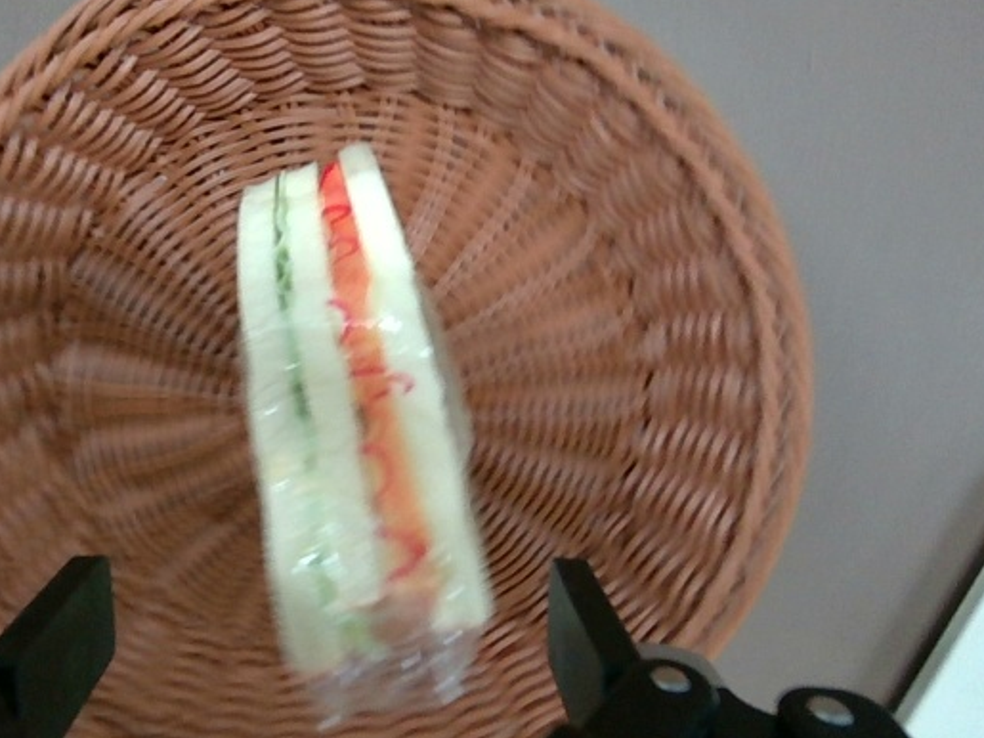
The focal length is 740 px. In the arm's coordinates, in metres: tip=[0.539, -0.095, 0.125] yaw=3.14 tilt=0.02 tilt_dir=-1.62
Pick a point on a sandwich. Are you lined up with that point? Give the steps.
Sandwich: pixel (358, 440)
Where the gripper would land: (337, 559)
Offset right in the image: about 0.005 m
Offset up in the image: about 0.024 m
Image right, in the arm's axes = (cos(yaw), sin(yaw)) = (cos(3.14), sin(3.14)) = (-1.000, 0.002)
Image up, in the arm's axes = (-sin(yaw), cos(yaw)) = (-0.002, -1.000)
Move = offset right * image right + offset up * image up = 0.005 * (-1.000, 0.002) + 0.024 * (-0.002, -1.000) = (-0.005, -0.024) m
Target = tip + move = (0.539, -0.095) + (-0.005, -0.024) = (0.534, -0.119) m
Distance to move = sqrt((-0.005)^2 + (-0.024)^2) = 0.025 m
Lined up (within 0.02 m)? 0.025 >= 0.02, so no
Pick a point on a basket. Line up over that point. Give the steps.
Basket: pixel (44, 209)
Where the gripper would land: (337, 559)
Offset right in the image: about -0.102 m
Offset up in the image: about 0.082 m
Image right, in the arm's axes = (cos(yaw), sin(yaw)) = (cos(3.14), sin(3.14)) = (-1.000, 0.002)
Image up, in the arm's axes = (-sin(yaw), cos(yaw)) = (-0.002, -1.000)
Move = offset right * image right + offset up * image up = -0.102 * (-1.000, 0.002) + 0.082 * (-0.002, -1.000) = (0.102, -0.082) m
Target = tip + move = (0.539, -0.095) + (0.102, -0.082) = (0.641, -0.177) m
Distance to move = sqrt(0.102^2 + (-0.082)^2) = 0.131 m
Lined up before moving (within 0.02 m)? 0.131 >= 0.02, so no
